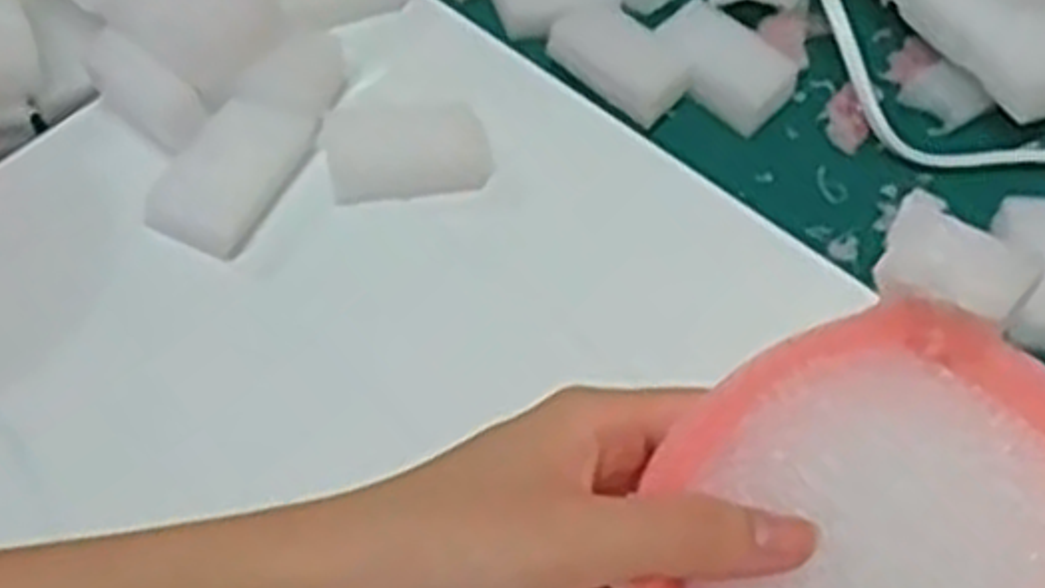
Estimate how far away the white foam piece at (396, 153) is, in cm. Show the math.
Edge pixels: (324, 155), (490, 143)
Real size ~ 5.2 cm
Size in pixels = sqrt((490 - 324)**2 + (155 - 143)**2) = 166 px
Focal length ~ 1430 px
Distance from the camera = focal length * real size / size in pixels = 1430 * 5.2 / 166 = 44.8 cm
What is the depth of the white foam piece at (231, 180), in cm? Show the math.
Edge pixels: (278, 107), (178, 241)
Real size ~ 5.1 cm
Size in pixels = sqrt((278 - 178)**2 + (241 - 107)**2) = 167 px
Distance from the camera = focal length * real size / size in pixels = 1430 * 5.1 / 167 = 43.7 cm
